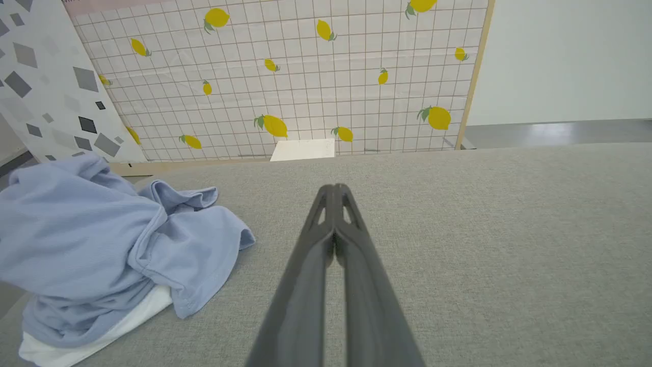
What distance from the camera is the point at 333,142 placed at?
3.053 feet

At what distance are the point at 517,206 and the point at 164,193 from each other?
0.416 metres

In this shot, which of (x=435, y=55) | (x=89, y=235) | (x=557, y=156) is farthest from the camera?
(x=435, y=55)

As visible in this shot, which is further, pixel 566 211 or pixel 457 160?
pixel 457 160

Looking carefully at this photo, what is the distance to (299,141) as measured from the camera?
0.958 metres

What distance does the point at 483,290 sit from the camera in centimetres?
21.3

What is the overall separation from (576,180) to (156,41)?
1.070m

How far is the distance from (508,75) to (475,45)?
34.1cm

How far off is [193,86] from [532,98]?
4.359 ft

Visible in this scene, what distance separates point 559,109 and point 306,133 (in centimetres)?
109.7

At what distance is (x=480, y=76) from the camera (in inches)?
38.12

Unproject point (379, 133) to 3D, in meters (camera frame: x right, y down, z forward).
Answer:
(0.202, -0.154, 0.934)

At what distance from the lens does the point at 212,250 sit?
0.241 m

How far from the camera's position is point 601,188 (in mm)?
309

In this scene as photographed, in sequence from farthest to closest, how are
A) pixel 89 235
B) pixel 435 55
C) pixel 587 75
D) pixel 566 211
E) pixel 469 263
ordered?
1. pixel 587 75
2. pixel 435 55
3. pixel 566 211
4. pixel 469 263
5. pixel 89 235

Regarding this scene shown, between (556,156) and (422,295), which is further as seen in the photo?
(556,156)

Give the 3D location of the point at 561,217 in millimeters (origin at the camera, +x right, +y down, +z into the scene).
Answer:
(268, 49, 272)

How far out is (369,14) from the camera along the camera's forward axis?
2.332 feet

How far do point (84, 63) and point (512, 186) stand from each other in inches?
48.42

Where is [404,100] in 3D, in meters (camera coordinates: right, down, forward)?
(0.273, -0.256, 0.854)

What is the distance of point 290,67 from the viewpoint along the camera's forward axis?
2.629 feet

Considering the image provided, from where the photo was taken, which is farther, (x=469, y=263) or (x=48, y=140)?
(x=48, y=140)

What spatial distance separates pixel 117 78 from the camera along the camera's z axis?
0.835m
